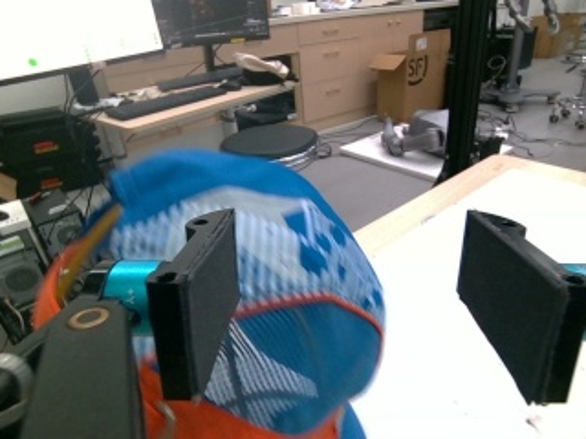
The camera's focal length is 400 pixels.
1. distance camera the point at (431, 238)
~55.6 cm
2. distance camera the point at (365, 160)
~248.8 cm
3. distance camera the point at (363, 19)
~298.5 cm
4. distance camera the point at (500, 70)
~341.0 cm
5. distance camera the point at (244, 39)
~183.6 cm
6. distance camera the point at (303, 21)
~271.7 cm
